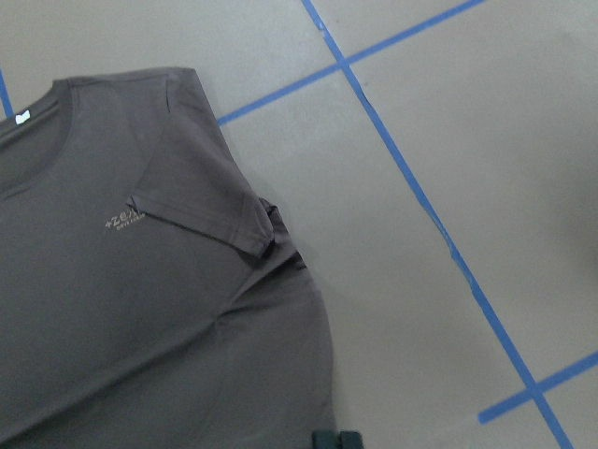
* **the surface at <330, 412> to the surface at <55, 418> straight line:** 274 millimeters
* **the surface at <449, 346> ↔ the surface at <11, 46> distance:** 657 millimeters
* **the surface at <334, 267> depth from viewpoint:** 450 millimeters
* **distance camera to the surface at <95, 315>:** 456 millimeters
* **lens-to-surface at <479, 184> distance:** 461 millimeters
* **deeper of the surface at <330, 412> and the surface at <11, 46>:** the surface at <11, 46>
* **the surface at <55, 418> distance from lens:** 430 millimeters
